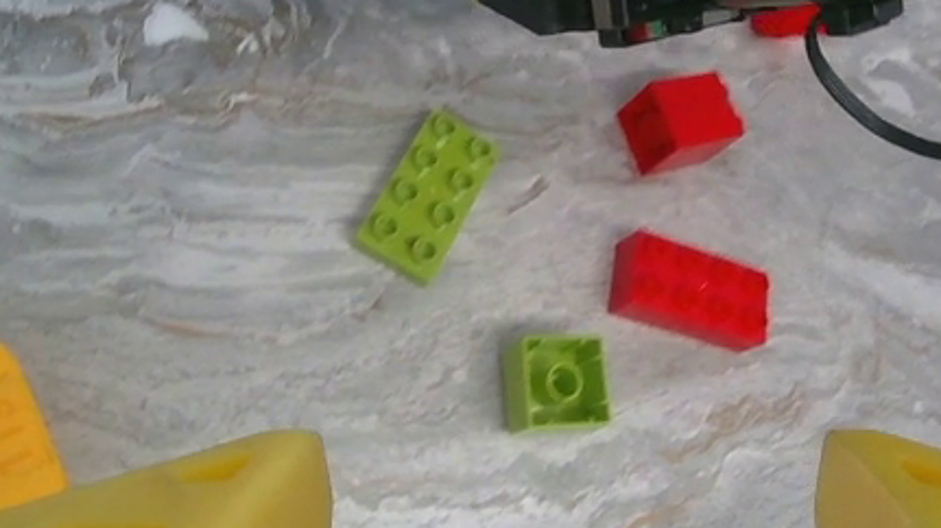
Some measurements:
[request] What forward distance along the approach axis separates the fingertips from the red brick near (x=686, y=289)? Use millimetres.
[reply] 214 millimeters
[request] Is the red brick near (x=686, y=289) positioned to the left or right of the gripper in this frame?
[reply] Right
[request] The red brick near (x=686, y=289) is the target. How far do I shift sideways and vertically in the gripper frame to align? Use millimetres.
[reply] 46 millimeters right and 121 millimeters down
